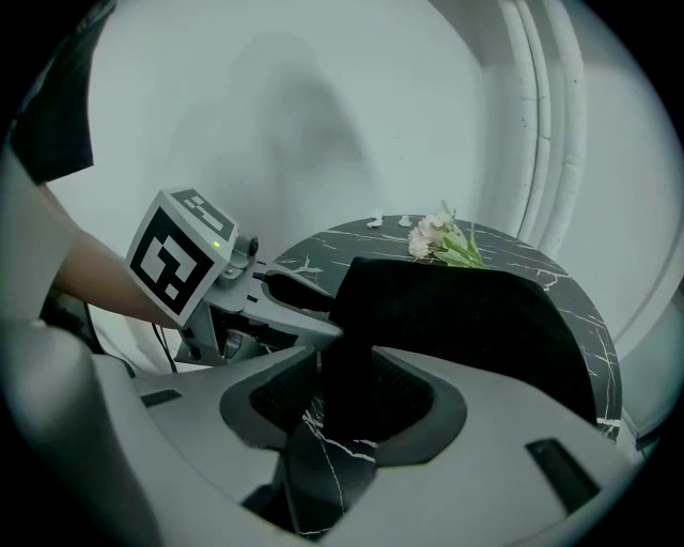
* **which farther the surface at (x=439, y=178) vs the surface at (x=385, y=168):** the surface at (x=439, y=178)
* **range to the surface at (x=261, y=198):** 0.439 metres
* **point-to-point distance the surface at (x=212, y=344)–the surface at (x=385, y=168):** 0.644 metres
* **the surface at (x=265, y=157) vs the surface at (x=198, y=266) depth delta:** 0.308 metres
